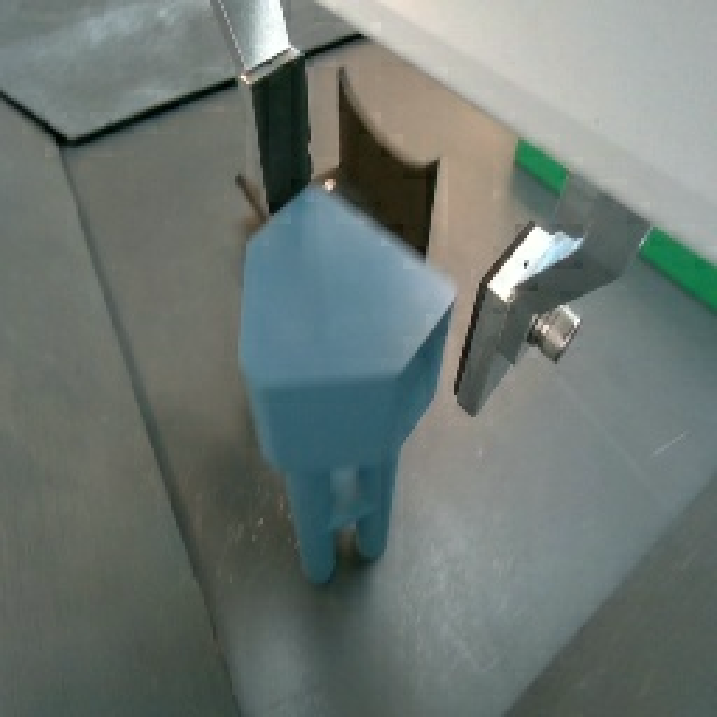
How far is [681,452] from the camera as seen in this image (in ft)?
0.905

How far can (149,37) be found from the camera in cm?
45.3

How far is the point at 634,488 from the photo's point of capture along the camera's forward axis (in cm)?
26.5

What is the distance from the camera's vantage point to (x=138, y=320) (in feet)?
1.079

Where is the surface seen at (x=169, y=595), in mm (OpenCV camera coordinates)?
(-90, 88, 215)

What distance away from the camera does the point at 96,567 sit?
0.657 feet

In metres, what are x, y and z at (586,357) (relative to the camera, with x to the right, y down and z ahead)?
(0.170, -0.001, 0.312)

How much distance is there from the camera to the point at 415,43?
8.1 centimetres

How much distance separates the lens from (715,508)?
0.793 ft

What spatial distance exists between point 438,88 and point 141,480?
1.398ft

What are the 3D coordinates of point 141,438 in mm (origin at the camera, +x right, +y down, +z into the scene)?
(-127, 37, 265)

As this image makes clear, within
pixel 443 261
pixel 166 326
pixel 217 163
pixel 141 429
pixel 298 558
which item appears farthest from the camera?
pixel 217 163

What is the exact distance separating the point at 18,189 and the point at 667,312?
1.670 ft

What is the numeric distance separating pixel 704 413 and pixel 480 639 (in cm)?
19.9

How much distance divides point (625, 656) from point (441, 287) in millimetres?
168

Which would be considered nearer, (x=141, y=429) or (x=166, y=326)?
(x=141, y=429)

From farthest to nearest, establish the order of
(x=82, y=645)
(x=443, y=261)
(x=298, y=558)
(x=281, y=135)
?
1. (x=443, y=261)
2. (x=298, y=558)
3. (x=82, y=645)
4. (x=281, y=135)

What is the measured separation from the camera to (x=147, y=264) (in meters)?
0.357

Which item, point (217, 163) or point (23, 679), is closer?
point (23, 679)

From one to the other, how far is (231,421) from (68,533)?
10.5 cm

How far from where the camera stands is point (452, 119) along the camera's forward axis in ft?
1.500

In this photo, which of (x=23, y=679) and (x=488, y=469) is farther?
(x=488, y=469)

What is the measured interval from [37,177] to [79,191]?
38 mm
